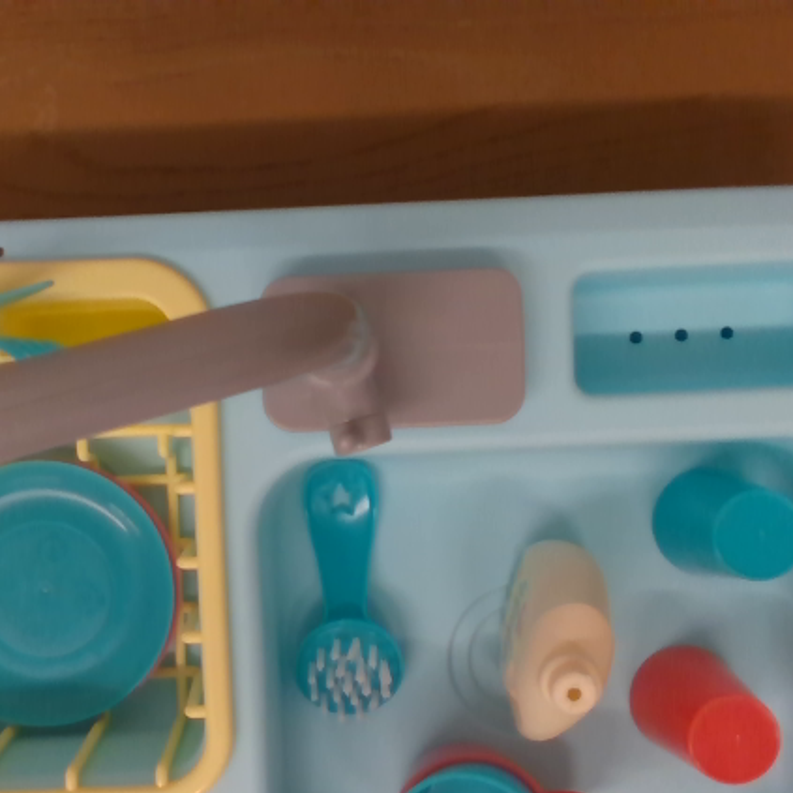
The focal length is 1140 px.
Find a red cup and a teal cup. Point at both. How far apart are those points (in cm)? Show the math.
Red cup: at (703, 711), depth ≈ 38.5 cm
Teal cup: at (730, 523), depth ≈ 38.3 cm
Offset in the image plane ≈ 6.3 cm
Depth offset = 38.5 − 38.3 = 0.2 cm
Distance = √(offset in the image plane² + depth offset²) = √(6.3² + 0.2²) = 6.3 cm
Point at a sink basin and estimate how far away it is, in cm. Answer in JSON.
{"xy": [443, 516], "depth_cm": 43.8}
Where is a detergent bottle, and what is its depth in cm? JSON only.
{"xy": [559, 634], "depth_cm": 36.0}
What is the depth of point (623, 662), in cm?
43.9
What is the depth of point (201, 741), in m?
0.39
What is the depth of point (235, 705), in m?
0.38
